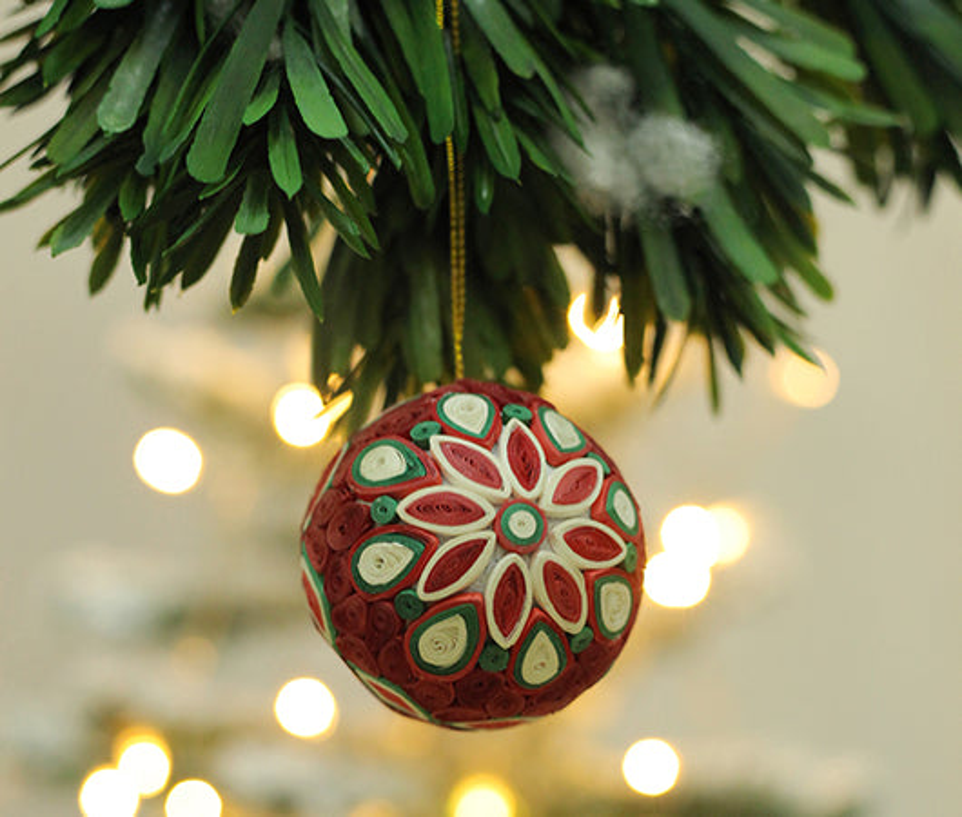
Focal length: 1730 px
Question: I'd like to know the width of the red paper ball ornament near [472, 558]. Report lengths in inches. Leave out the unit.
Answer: 2.3

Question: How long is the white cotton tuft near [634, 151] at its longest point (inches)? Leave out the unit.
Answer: 1.3

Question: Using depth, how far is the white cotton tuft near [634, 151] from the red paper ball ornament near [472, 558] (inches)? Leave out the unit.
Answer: 3.4

